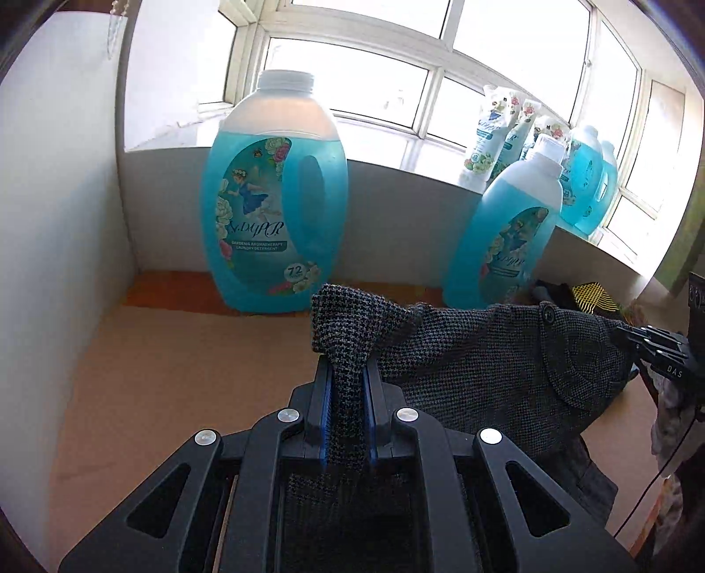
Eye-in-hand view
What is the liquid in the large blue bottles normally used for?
Washing clothes
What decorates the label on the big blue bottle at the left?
The label has colourful flowers and a small fairy-like figure in a blue dress on it.
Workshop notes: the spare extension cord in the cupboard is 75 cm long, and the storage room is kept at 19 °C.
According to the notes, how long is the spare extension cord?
The spare extension cord is 75 cm long.
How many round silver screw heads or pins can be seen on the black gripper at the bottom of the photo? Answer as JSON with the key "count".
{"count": 4}
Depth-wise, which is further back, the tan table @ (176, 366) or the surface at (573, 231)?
surface at (573, 231)
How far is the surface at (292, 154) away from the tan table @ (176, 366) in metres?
0.262
